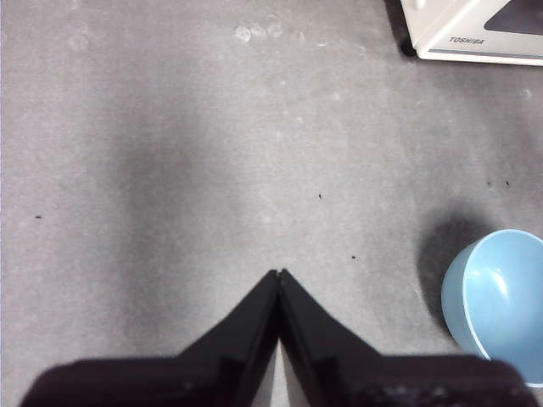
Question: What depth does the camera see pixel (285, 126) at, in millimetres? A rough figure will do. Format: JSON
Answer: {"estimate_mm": 354}

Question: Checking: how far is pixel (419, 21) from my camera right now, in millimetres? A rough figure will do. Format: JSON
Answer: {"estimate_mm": 375}

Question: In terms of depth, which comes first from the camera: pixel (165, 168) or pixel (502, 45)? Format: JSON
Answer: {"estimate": "pixel (165, 168)"}

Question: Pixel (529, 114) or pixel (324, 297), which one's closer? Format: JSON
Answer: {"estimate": "pixel (324, 297)"}

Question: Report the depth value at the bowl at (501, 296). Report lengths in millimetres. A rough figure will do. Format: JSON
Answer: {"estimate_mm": 359}

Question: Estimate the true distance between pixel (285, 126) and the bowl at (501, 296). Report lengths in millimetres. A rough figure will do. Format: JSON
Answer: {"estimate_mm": 254}

